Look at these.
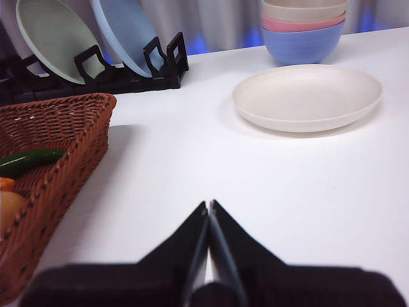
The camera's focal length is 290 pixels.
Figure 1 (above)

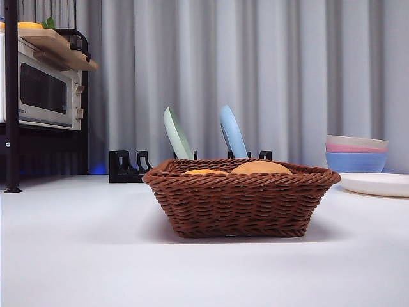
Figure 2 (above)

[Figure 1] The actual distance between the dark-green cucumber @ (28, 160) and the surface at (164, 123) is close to nineteen centimetres.
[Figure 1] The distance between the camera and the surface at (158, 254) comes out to eight centimetres.
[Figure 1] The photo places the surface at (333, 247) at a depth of twenty-three centimetres.
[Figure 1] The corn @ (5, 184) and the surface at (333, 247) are thirty-two centimetres apart.
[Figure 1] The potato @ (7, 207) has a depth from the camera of twenty-three centimetres.
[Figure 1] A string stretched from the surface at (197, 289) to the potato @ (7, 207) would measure twenty-one centimetres.
